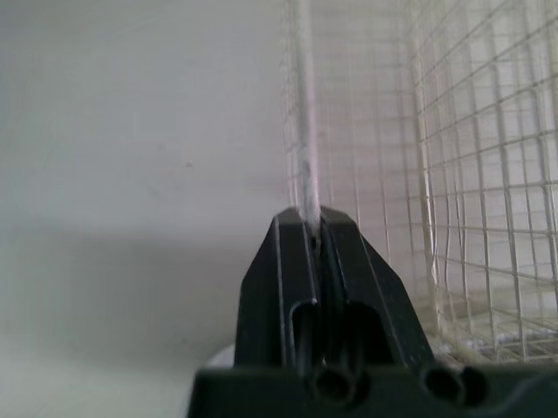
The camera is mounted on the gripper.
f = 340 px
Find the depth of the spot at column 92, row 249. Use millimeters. Along the camera's viewing axis, the spot at column 92, row 249 is 186 mm out.
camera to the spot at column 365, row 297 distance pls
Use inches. The estimated depth of the spot at column 365, row 297 from the camera is 2.5 in.
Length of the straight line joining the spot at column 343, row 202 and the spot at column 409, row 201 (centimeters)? The spot at column 343, row 202 and the spot at column 409, row 201 sit about 3.7 cm from each other.
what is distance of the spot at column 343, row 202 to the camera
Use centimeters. In this image, the depth of the spot at column 343, row 202 is roughly 19.1 cm.
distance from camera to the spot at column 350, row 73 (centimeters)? In this image, the depth of the spot at column 350, row 73 is roughly 19.3 cm.
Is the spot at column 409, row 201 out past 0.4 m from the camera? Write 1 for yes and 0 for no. 0
